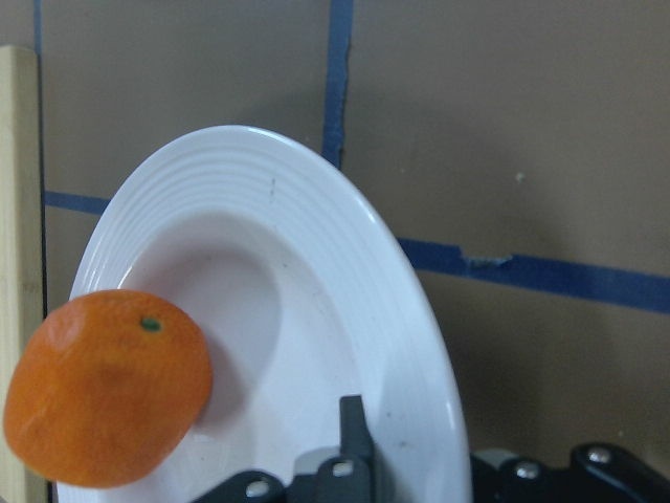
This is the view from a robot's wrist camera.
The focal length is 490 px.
Input: What's the range from the camera to the surface at <433, 451>? Report lengths in cm. Format: JSON
Output: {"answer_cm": 11.1}
Input: Could you estimate how far the surface at <470, 413> is from the camera? Report lengths in cm. Format: JSON
Output: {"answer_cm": 16.1}
Input: Estimate how far from the lens the surface at <81, 292> is. Report lengths in cm. Format: JSON
Output: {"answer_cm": 22.5}
Input: From where this photo was taken, how far away is the surface at <448, 260>? Report lengths in cm. Format: JSON
Output: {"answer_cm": 16.1}
